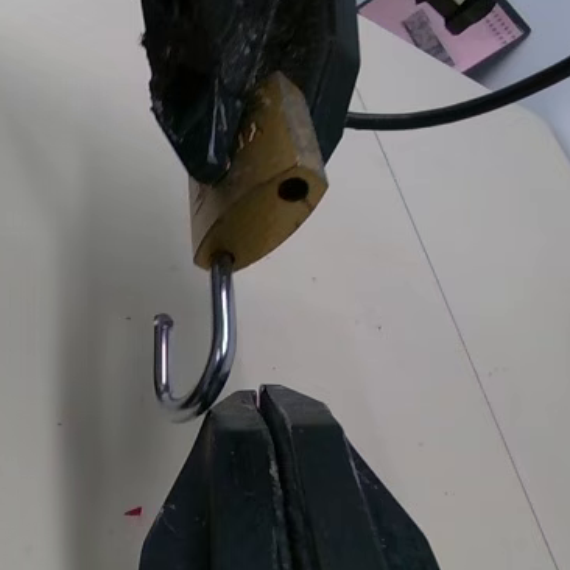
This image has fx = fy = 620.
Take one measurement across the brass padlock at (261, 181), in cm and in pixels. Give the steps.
Real size ≈ 3.0 cm
Endpoints: (199, 267), (309, 116)
Size in the image = √((309 − 199)² + (267 − 116)²) = 187 px
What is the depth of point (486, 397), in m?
0.36
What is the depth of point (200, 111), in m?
0.09
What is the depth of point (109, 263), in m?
0.26
